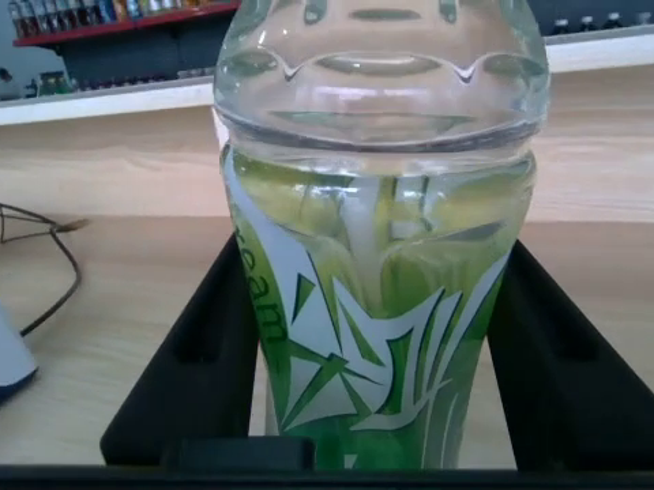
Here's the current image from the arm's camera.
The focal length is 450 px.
The z-distance from the camera to point (480,407) is 9.6 inches.
Of point (653,199) and point (597,440), the one farther from the camera is point (653,199).
The Euclidean distance from point (653,199) to point (315,192) measures 16.0 inches.
Looking at point (74,453) and point (41,229), the camera sits closer to point (74,453).
The z-distance from the camera to point (428,161) is 3.3 inches.
As far as I can tell, point (315,192) is 3.3 inches from the camera.
